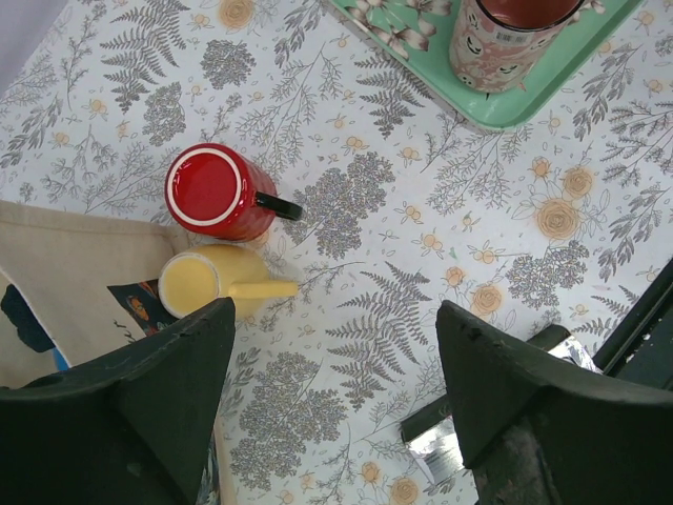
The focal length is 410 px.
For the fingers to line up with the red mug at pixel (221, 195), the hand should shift 0.102 m left.
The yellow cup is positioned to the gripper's left.
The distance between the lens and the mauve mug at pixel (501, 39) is 0.316 m.
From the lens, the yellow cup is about 0.343 m away.
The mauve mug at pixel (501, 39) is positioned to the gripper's right.
